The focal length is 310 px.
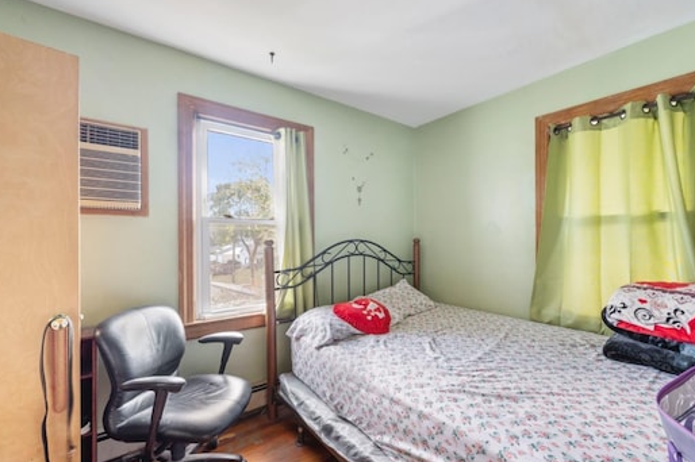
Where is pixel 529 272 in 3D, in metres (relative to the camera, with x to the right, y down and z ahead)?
(1.51, 0.34, 2.45)

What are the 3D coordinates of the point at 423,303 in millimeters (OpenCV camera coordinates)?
(710, 666, 2765)

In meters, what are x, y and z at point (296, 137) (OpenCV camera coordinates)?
(-0.39, -0.75, 2.60)

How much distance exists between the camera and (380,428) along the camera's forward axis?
1398 millimetres

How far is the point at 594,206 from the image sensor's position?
2076mm

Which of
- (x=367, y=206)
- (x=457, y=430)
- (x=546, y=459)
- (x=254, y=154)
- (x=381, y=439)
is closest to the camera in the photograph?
(x=546, y=459)

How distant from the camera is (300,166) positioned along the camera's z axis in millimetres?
2585

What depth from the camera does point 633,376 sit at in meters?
1.34

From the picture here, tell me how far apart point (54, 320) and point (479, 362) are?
1960 mm

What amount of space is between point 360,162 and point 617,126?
1.97 metres

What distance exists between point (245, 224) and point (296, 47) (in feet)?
4.20

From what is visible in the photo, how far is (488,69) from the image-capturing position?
2306 millimetres

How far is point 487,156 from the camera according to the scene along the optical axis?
2.77 m

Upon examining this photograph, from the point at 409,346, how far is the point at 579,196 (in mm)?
1627

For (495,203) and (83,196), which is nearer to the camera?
(83,196)

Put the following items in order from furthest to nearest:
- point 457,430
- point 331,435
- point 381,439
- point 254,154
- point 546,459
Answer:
point 254,154 > point 331,435 > point 381,439 > point 457,430 > point 546,459

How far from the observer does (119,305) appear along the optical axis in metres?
1.94

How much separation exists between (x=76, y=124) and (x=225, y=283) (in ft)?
4.14

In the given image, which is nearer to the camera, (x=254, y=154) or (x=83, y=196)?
(x=83, y=196)

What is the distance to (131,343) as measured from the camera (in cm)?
163

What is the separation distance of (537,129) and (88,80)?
9.91ft

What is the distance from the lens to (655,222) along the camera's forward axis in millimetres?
1822

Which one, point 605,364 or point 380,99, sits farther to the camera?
point 380,99
